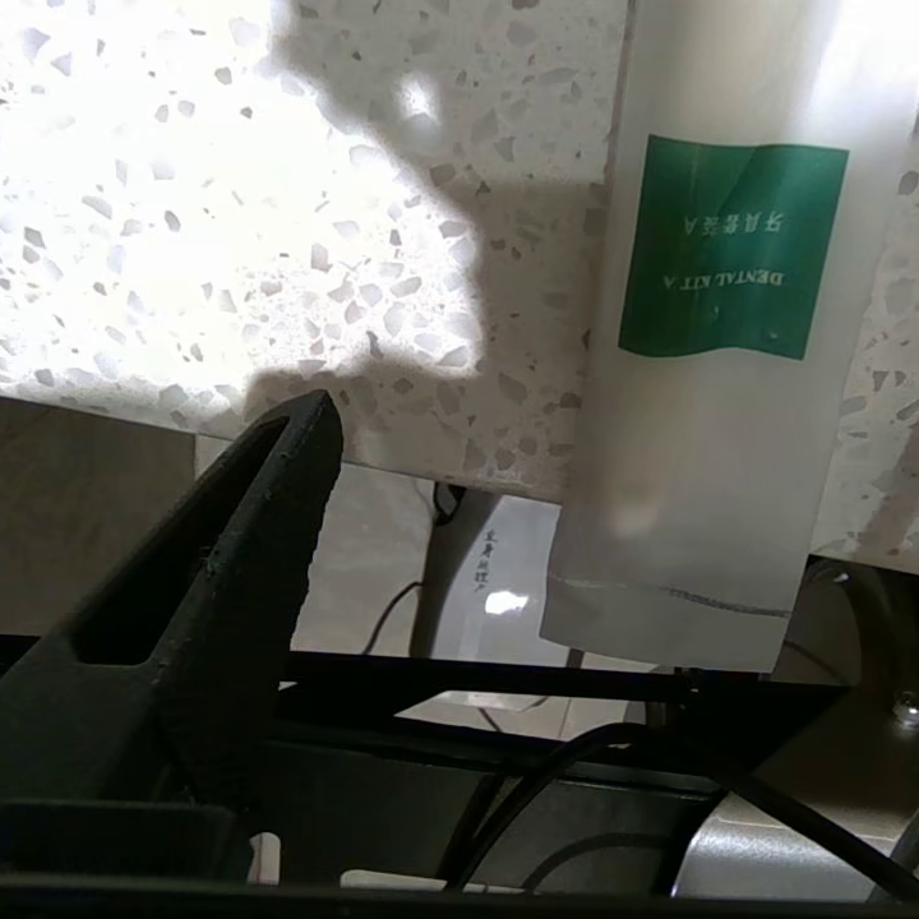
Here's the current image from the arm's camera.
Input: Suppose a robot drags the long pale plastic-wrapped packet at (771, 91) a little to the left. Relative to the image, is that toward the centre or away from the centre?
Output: toward the centre
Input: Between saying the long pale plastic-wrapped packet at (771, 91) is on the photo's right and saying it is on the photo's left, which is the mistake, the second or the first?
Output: the second
